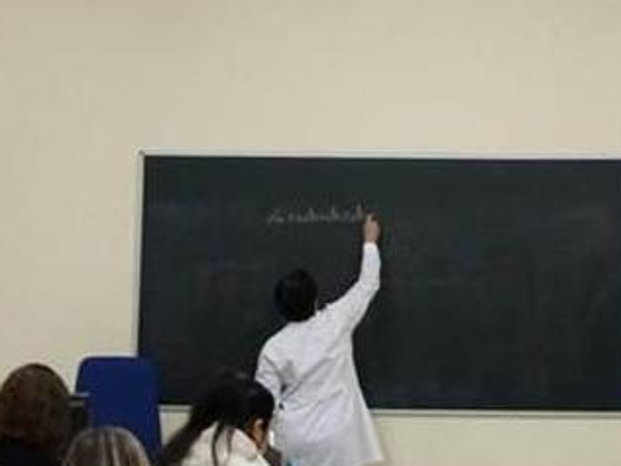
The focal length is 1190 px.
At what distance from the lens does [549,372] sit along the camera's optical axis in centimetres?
592

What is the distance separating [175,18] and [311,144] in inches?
38.2

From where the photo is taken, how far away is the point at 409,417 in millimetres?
5992

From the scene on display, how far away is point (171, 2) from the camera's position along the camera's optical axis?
623 centimetres

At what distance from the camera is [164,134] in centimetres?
621

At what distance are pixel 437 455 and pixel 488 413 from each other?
0.33 m

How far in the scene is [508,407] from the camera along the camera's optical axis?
5943 mm

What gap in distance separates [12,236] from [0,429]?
2.57 m

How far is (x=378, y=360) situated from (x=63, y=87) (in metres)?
2.15

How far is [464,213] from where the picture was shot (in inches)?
236

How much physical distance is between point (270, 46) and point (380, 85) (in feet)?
1.99

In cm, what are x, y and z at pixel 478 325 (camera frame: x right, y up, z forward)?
(85, -46, 597)

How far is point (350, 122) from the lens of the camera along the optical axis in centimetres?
611

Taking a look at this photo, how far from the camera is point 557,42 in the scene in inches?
236

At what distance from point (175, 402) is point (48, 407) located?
232 cm

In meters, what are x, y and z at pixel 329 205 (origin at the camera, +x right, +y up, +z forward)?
(0.10, 0.14, 6.09)

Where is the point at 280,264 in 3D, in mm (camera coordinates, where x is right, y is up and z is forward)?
(-148, -156, 6099)

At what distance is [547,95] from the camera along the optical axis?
5.99 metres
